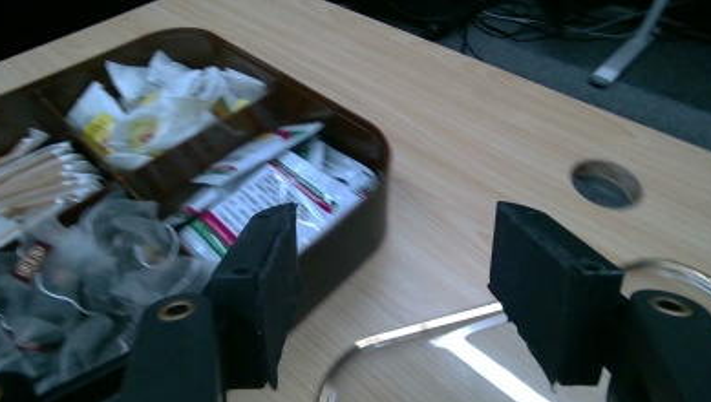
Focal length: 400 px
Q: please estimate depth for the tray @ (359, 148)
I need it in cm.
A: 26.3
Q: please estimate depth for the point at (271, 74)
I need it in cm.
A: 29.1
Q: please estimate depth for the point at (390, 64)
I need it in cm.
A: 40.4
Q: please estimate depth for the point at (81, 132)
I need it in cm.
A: 29.5
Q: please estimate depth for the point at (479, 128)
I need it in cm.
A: 33.8
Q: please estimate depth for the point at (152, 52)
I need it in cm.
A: 33.3
